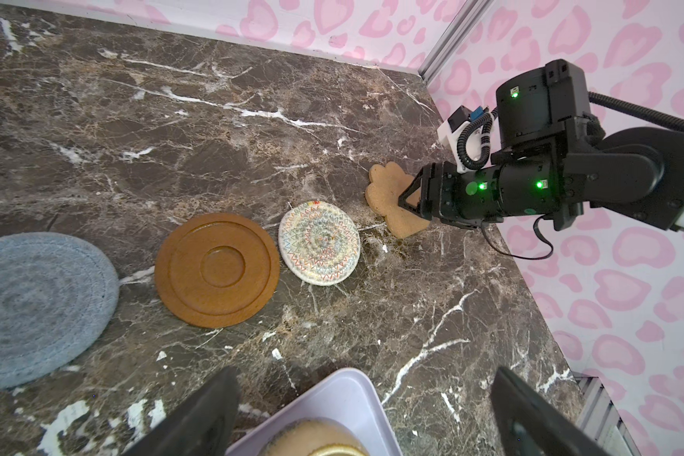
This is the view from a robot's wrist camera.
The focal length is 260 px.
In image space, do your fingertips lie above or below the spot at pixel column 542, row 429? In the image, the fingertips are above the spot at pixel column 542, row 429.
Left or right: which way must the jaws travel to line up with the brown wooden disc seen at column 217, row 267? Confirmed: left.
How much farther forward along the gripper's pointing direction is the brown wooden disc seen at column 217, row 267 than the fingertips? It's 15.9 cm.
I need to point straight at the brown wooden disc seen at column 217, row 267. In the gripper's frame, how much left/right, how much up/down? It's 14.2 cm to the left and 5.9 cm down.
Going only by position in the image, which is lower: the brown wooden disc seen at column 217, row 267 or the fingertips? In the image, the fingertips appear lower than the brown wooden disc seen at column 217, row 267.
